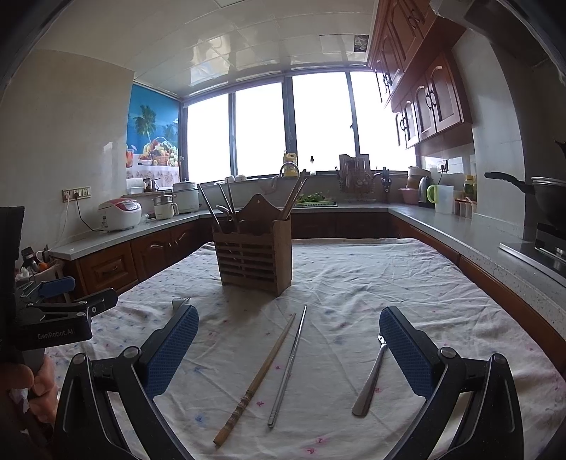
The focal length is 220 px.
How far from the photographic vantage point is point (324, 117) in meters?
1.95

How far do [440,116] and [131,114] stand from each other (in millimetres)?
2462

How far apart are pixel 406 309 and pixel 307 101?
228.4 cm

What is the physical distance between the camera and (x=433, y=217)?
0.86 m

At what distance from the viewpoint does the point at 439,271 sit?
16.11 inches

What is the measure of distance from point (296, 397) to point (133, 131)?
2334 mm

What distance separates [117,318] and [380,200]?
1827 mm

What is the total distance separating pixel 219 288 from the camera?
1.419ft

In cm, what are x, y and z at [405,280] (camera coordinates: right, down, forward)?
(24.3, 7.8, 39.9)

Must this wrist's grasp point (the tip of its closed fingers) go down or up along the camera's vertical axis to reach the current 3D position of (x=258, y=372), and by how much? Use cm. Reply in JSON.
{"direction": "down", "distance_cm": 10.7}

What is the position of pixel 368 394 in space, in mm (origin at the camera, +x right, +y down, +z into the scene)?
(79, 149, 165)

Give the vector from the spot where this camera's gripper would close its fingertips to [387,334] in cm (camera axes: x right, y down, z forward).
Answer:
(5.0, 1.0, -3.4)

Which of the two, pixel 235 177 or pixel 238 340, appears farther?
pixel 235 177

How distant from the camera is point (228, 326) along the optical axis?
0.30 m

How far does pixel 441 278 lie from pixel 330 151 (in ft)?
6.24

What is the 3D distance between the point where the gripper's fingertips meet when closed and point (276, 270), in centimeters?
25.5

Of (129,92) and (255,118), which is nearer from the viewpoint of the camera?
(129,92)

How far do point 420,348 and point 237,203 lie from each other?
2191mm

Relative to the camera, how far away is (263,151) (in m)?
2.18

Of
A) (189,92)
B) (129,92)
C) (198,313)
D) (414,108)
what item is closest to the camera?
(198,313)

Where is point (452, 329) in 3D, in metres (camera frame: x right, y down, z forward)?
(0.232, 0.123, 0.224)

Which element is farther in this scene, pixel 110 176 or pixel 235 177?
pixel 235 177

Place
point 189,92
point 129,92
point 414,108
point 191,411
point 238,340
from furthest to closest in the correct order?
point 189,92, point 129,92, point 414,108, point 238,340, point 191,411

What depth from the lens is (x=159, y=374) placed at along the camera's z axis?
0.06 meters

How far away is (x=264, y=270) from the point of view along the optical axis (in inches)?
15.53

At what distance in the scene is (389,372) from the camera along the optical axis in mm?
187

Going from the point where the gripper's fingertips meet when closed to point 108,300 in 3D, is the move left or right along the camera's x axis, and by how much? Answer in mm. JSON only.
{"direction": "left", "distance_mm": 164}
